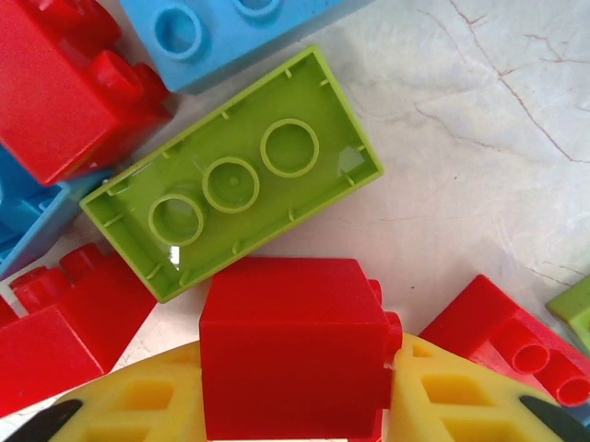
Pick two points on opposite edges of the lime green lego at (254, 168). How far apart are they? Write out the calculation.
Actual size ≈ 6.3 cm
Opposite edges: (120, 254), (349, 108)
Size in pixels = sqrt((349 - 120)^2 + (254 - 108)^2) = 272 px
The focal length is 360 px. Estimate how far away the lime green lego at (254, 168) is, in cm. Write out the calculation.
Distance = focal length * actual size / size in pixels = 360 * 6.3 / 272 = 8.3 cm
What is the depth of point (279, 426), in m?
0.076
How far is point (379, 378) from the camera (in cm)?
7.1
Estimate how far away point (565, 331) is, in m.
0.109
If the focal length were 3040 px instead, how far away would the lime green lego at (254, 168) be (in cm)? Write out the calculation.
Distance = focal length * actual size / size in pixels = 3040 * 6.3 / 272 = 70.4 cm
